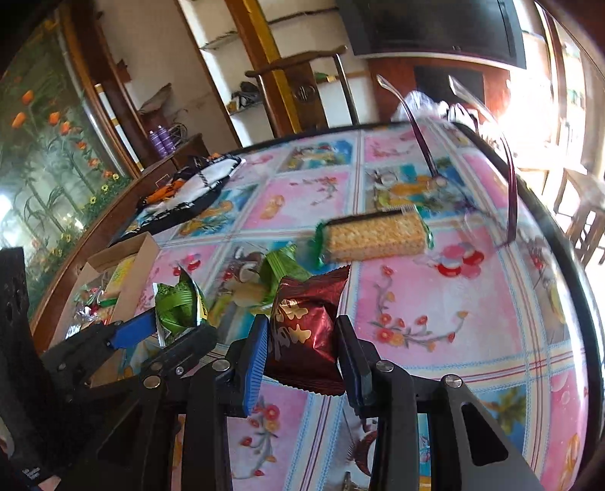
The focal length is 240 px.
- the spot at (291, 226) to the dark red snack packet at (308, 324) dist: 174 mm.
- camera-to-spot at (232, 72) distance: 1144 mm.
- farther one between the spot at (445, 355) and the spot at (171, 282): The spot at (171, 282).
- the spot at (122, 327) vs the dark red snack packet at (308, 324) depth delta: 22 mm.
